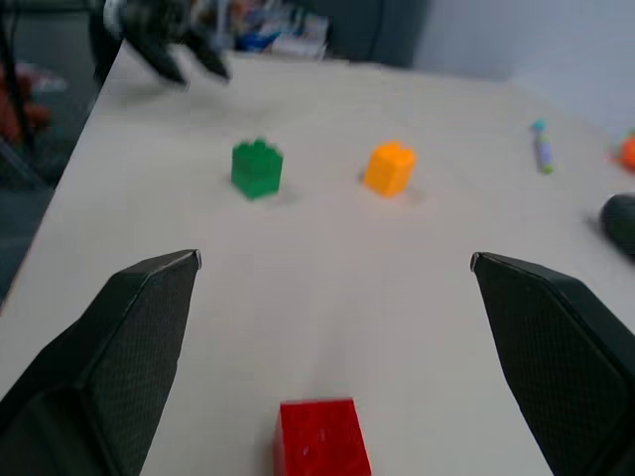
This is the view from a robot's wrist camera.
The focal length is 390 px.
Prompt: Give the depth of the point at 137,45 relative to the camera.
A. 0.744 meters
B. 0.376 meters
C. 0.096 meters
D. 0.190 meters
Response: B. 0.376 meters

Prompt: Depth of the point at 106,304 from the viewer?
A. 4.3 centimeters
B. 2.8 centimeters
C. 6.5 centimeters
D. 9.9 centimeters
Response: C. 6.5 centimeters

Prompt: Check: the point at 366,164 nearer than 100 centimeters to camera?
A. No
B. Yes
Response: B. Yes

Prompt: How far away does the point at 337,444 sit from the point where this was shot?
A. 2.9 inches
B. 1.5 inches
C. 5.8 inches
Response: C. 5.8 inches

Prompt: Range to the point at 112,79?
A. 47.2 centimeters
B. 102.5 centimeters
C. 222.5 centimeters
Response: A. 47.2 centimeters

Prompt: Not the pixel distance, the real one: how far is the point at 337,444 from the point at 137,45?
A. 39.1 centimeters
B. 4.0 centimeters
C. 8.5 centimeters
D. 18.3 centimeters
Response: A. 39.1 centimeters

